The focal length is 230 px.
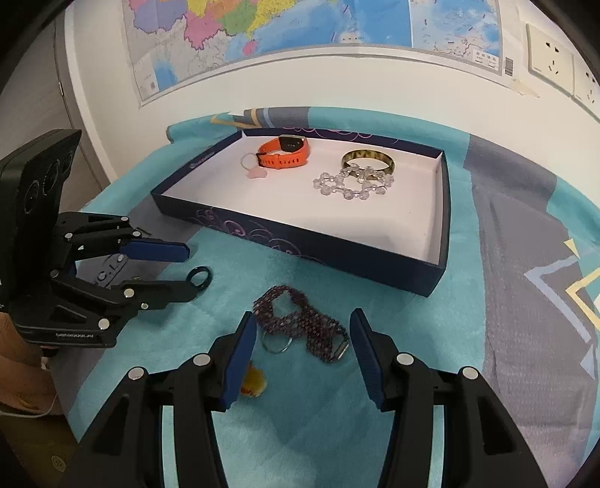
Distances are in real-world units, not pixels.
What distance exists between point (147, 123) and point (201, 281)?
0.748 m

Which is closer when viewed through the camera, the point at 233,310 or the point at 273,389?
the point at 273,389

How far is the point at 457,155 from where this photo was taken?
0.251 m

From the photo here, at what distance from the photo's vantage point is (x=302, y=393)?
108 mm

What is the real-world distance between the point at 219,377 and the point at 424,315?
12.1 cm

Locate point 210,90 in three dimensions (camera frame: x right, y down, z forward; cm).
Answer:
(-20.2, -37.2, 37.8)

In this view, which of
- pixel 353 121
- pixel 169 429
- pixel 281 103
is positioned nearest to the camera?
pixel 169 429

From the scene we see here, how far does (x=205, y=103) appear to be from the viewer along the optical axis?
1.341 feet

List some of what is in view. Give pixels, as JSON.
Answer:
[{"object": "purple bracelet", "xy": [300, 326]}, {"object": "tray", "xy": [438, 262]}]

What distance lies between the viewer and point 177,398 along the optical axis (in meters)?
0.053

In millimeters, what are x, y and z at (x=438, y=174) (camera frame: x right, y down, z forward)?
(154, -96, 214)

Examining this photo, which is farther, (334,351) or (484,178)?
(484,178)

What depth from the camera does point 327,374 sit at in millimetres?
114

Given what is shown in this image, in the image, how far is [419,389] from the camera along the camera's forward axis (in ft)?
0.189

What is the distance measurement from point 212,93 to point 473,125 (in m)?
0.503

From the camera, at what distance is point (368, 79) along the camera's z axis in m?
0.254

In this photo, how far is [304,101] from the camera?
0.328 metres

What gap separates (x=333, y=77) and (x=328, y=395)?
15.55 inches
